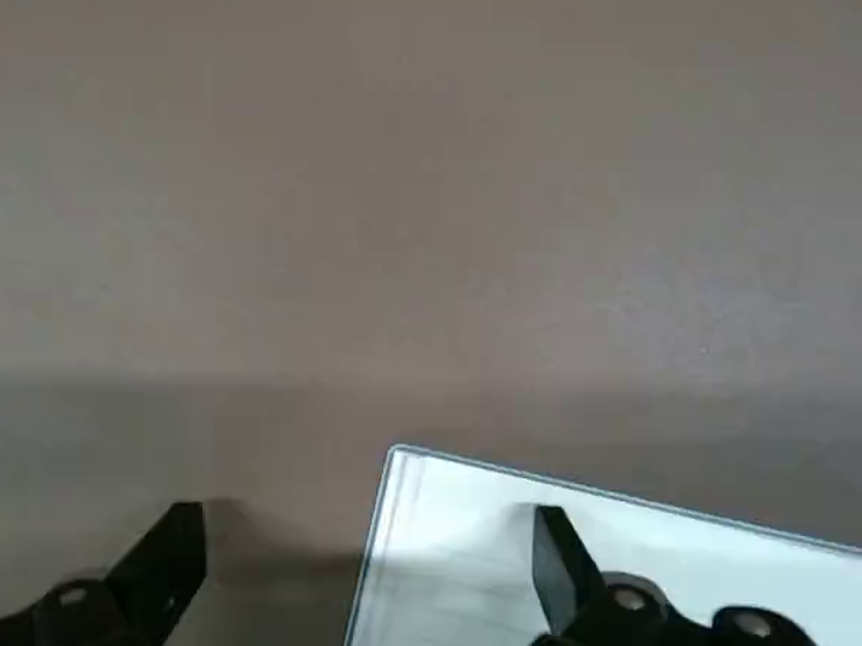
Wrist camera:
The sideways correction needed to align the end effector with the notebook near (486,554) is 3.0 centimeters right.
